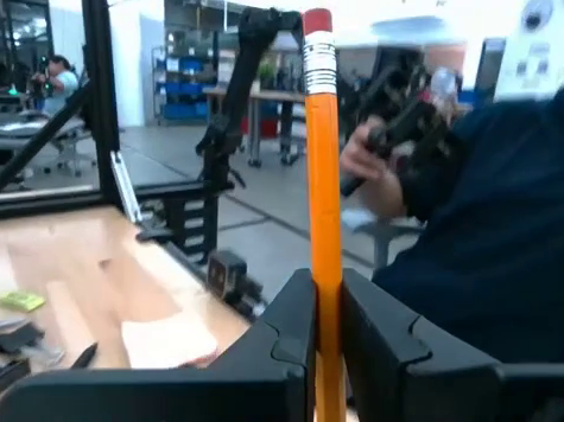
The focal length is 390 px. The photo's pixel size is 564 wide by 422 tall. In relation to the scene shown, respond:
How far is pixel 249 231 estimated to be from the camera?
9.815 feet

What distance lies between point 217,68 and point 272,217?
3.424 metres

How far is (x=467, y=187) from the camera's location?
62.3 centimetres

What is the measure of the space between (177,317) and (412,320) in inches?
14.57

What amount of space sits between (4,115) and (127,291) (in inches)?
49.69

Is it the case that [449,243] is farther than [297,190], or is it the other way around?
[297,190]

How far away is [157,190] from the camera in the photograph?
0.834 meters

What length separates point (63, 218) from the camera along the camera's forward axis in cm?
68.2

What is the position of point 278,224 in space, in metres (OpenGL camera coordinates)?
(-0.029, -0.114, -3.181)

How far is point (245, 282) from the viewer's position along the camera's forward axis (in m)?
0.433

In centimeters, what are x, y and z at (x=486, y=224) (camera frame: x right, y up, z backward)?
(31.2, -2.1, -58.3)

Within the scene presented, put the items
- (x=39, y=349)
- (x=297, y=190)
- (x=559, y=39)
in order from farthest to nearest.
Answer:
(x=297, y=190) → (x=559, y=39) → (x=39, y=349)

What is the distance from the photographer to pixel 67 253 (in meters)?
0.550

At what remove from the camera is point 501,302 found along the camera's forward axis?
0.536 m

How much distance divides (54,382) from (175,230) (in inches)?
33.34

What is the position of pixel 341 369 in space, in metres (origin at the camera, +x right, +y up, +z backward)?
(0.015, -0.039, -0.093)

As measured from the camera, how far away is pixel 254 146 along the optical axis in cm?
506.5

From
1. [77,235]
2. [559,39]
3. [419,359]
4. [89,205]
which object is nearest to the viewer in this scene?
[419,359]

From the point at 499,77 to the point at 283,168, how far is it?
3.089 metres

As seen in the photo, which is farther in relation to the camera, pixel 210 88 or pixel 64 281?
pixel 210 88

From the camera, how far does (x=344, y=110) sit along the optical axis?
60.2cm

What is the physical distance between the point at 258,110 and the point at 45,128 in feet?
14.610

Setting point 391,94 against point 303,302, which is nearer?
point 303,302
